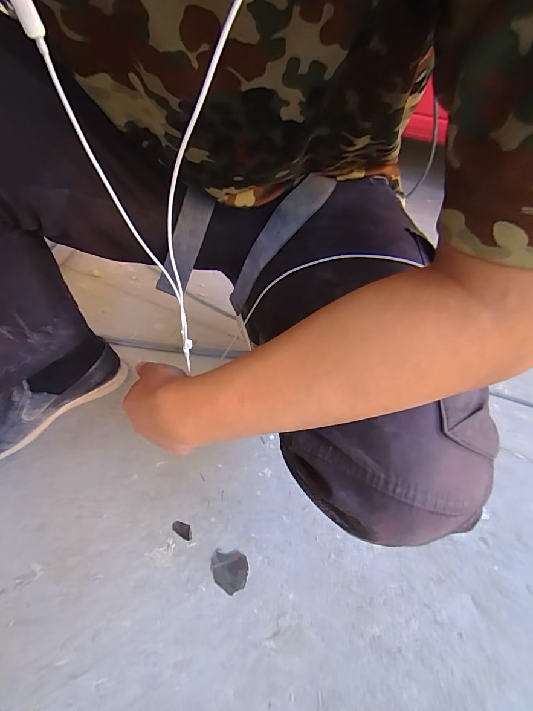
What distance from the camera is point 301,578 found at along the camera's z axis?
1.428ft

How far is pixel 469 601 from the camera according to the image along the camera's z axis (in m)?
0.43

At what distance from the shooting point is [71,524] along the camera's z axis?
0.46 m

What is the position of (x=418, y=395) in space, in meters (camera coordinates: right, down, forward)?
(0.089, 0.024, 0.208)

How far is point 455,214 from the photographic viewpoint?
177 millimetres

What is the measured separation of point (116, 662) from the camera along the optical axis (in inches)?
14.66

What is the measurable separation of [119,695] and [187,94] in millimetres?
534

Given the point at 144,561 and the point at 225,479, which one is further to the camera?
the point at 225,479

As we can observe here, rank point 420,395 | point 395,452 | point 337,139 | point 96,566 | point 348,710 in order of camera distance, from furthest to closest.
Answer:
point 96,566 → point 348,710 → point 337,139 → point 395,452 → point 420,395

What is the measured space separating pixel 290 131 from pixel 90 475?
0.49 meters

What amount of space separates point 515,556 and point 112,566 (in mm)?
517

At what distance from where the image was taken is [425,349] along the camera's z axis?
190mm

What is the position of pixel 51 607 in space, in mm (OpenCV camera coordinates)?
(-241, 282, 398)

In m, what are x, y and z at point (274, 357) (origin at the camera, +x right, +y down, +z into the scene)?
(0.006, 0.001, 0.240)

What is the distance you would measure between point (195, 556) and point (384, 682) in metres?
0.24

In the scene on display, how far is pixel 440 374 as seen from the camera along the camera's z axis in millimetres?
198

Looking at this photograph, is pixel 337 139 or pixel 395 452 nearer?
pixel 395 452

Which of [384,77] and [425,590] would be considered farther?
[425,590]

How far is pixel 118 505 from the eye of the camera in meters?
0.48

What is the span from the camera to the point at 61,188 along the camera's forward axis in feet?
0.92

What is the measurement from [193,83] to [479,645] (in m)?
0.60

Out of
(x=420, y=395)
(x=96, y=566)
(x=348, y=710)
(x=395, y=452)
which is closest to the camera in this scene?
(x=420, y=395)

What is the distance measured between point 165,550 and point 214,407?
0.968 ft
